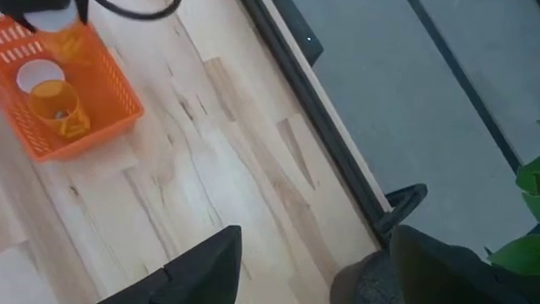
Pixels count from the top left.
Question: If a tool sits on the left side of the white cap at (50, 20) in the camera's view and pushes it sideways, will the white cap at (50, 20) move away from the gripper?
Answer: no

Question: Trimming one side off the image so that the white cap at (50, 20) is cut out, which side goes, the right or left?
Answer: left

